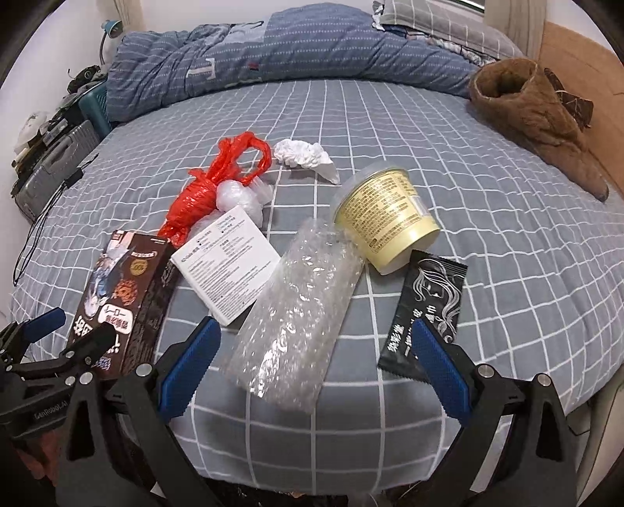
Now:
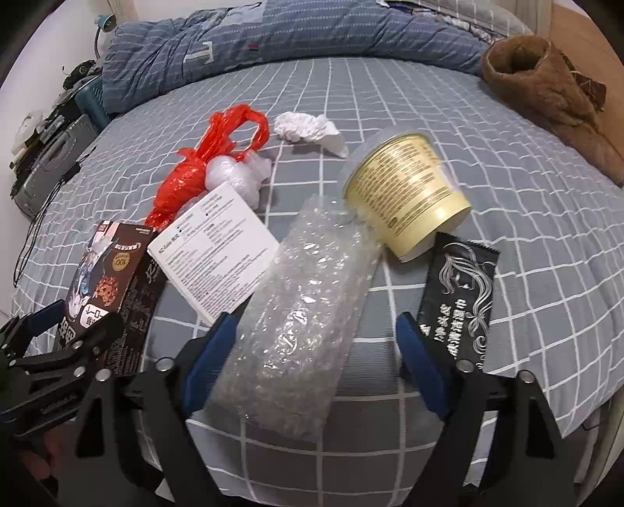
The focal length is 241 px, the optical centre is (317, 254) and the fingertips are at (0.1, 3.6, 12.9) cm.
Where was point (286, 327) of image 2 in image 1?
[285, 322]
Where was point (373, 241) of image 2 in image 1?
[356, 257]
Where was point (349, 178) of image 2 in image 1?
[339, 206]
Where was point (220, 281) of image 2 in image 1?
[233, 287]
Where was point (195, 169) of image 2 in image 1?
[206, 189]
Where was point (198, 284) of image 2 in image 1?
[214, 288]
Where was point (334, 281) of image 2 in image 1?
[325, 288]
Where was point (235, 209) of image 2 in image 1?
[246, 228]
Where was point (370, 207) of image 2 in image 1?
[355, 229]
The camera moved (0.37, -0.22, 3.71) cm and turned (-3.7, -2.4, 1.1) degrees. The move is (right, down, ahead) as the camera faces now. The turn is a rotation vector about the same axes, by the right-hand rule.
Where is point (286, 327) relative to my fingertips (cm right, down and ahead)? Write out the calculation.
In image 1: (285, 322)
Lens distortion: small
With the camera's turn undone = (285, 322) rotated by (3.7, 2.4, -1.1) degrees = (297, 306)
Disparity in y = 306 − 327 = -21 px
Pixels from centre = 306 − 254 = 52 px
Depth = (focal length × move down − pixels from centre × move ahead) ÷ disparity = (241 × (-0.22) − 52 × 3.71) ÷ (-21) = (-53.02 − 192.92) ÷ (-21) = -245.94 ÷ (-21) = 11.7 cm
Right of the camera ≈ -1.6 cm
Down from the camera ≈ 3.7 cm
Offset = (right, down, depth) − fingertips = (-1.6, 3.7, 11.7) − (0.1, 3.6, 12.9) = (-1.7, 0.1, -1.2) cm
Between the fingers? yes
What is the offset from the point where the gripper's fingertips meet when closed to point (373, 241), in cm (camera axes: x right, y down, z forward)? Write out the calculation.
In image 1: (356, 257)
Lens distortion: small
With the camera's turn undone = (356, 257) rotated by (3.7, 2.4, -1.1) degrees = (366, 241)
Disparity in x = 366 − 373 = -7 px, too small to triangulate
Estimated depth ≈ 14.8 cm
Right of the camera = (x − centre x) × depth ÷ focal length = (373 − 317) × 14.8 ÷ 241 = 3.4 cm
Down from the camera = (y − centre y) × depth ÷ focal length = (241 − 254) × 14.8 ÷ 241 = -0.8 cm
Offset = (right, down, depth) − fingertips = (3.4, -0.8, 14.8) − (0.1, 3.6, 12.9) = (3.3, -4.4, 1.9) cm
Between the fingers? no
